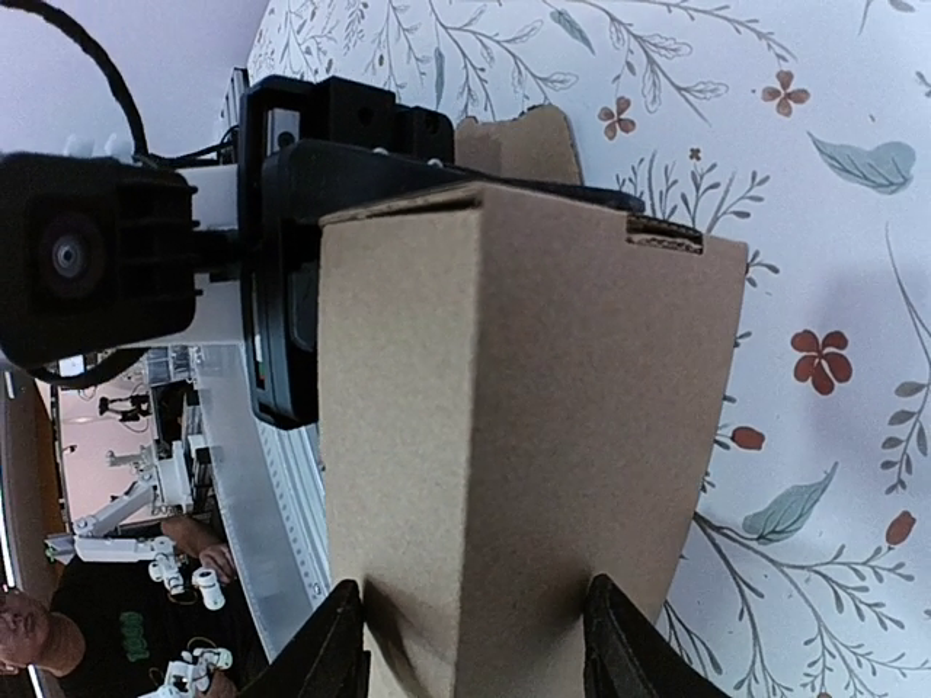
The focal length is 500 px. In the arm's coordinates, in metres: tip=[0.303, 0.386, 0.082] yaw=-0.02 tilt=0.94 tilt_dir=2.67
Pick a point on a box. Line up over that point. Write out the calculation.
Box: pixel (528, 345)
Spot straight below the gripper: (474, 602)
Offset right in the image ~ 0.023 m
Offset up in the image ~ 0.054 m
Image right, in the arm's axes = (cos(yaw), sin(yaw)) = (cos(-0.02), sin(-0.02)) = (1.000, -0.020)
Image up, in the arm's axes = (-sin(yaw), cos(yaw)) = (0.020, 1.000)
Move = offset right * image right + offset up * image up = 0.023 * (1.000, -0.020) + 0.054 * (0.020, 1.000) = (0.024, 0.054) m
Target = tip + move = (0.303, 0.386) + (0.024, 0.054) = (0.327, 0.440) m
Length of the move = sqrt(0.024**2 + 0.054**2) = 0.059 m
Lined up before moving (within 0.02 m)? 0.059 >= 0.02, so no
